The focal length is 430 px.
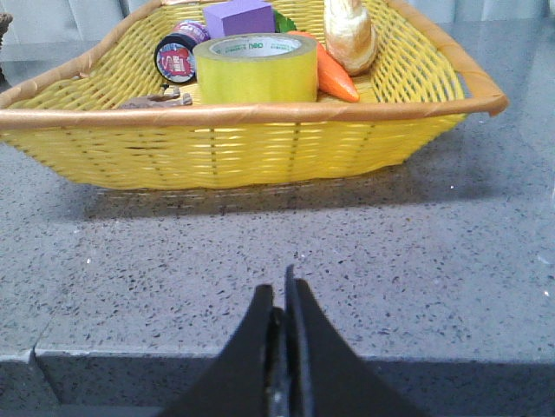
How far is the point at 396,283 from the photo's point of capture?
0.677 ft

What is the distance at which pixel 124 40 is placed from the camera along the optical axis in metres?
0.44

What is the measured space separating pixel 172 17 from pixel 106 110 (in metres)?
0.36

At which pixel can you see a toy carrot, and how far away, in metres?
(335,74), 0.394 metres

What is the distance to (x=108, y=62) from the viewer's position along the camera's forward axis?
39.6cm

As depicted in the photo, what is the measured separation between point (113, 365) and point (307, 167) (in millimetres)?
151

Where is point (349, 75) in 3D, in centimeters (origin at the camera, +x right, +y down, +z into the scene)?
(7.6, -12.4, 43.3)

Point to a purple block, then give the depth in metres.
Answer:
[238,17], 0.456 metres

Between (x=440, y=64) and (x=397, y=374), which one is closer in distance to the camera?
(x=397, y=374)

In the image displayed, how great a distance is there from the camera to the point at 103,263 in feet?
0.76

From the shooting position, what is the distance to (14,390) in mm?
193

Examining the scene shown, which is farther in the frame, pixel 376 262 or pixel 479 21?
pixel 479 21

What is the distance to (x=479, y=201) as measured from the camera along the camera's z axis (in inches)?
10.20

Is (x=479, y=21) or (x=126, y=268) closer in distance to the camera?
(x=126, y=268)

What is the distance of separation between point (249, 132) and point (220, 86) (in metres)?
0.14

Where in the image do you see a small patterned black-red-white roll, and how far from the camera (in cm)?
(177, 56), 44.0 cm

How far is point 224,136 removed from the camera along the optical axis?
0.772 feet

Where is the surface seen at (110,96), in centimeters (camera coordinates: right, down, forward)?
(-14.0, -8.6, 36.6)

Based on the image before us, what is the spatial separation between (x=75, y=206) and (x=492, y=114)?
257 millimetres

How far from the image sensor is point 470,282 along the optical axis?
204 millimetres
